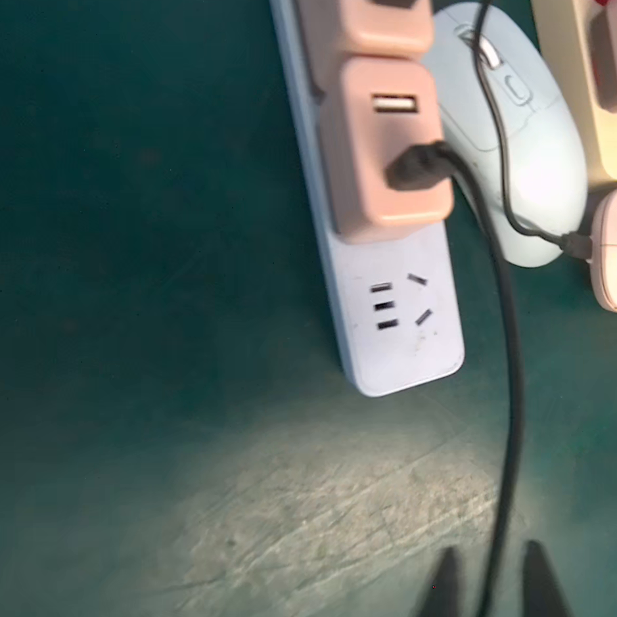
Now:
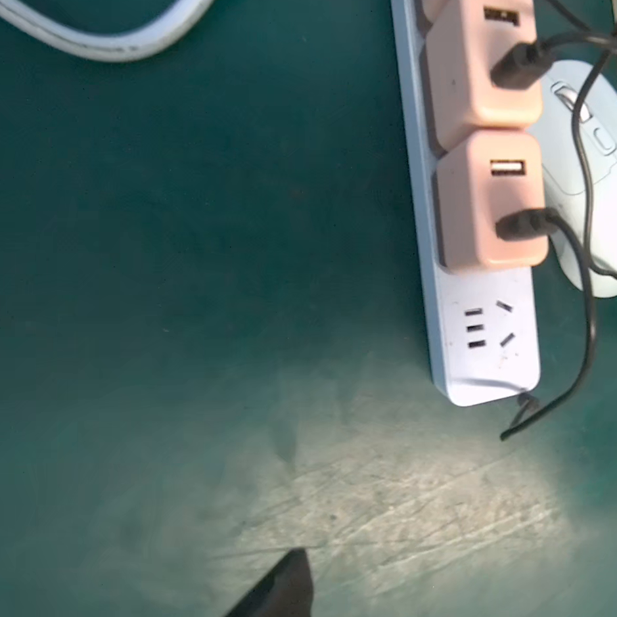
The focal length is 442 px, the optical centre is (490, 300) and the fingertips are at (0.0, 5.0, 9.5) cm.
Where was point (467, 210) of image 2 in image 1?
[349, 156]
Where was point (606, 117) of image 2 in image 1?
[519, 64]
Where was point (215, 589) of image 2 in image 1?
out of view
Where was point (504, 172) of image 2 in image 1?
[392, 110]
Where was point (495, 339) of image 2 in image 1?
[409, 317]
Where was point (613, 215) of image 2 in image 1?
[534, 173]
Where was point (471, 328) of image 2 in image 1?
[380, 307]
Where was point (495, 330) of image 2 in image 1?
[408, 307]
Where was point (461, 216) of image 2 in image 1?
[344, 166]
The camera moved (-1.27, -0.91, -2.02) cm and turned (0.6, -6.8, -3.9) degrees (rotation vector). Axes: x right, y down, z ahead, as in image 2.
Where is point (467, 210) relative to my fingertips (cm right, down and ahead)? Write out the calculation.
Same point in image 1: (349, 156)
Lens distortion: small
Without the rotation = (349, 156) rotated by (-0.6, 6.8, 3.9) degrees = (415, 158)
Parallax in x = 415 - 467 = -52 px
Pixels from centre = 415 - 490 = -75 px
Depth = (focal length × move right - pixels from centre × move ahead) / parallax = (442 × (-1.27) - (-75) × (-2.02)) / (-52) = (-561.34 - 151.5) / (-52) = -712.84 / (-52) = 13.7 cm
Right of the camera ≈ -0.7 cm
Down from the camera ≈ -2.6 cm
Offset = (right, down, depth) - fingertips = (-0.7, -2.6, 13.7) - (0.0, 5.0, 9.5) = (-0.7, -7.6, 4.2) cm
Would the fingertips close on that exact spot? no
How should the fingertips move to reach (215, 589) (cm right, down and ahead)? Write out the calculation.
Same point in image 1: out of view, so can't triangulate
Depth by eye ≈ 17.3 cm
Right of the camera ≈ -10.8 cm
Down from the camera ≈ 10.5 cm
Offset = (right, down, depth) - fingertips = (-10.8, 10.5, 17.3) - (0.0, 5.0, 9.5) = (-10.8, 5.5, 7.8) cm
Would the fingertips close on that exact spot? no
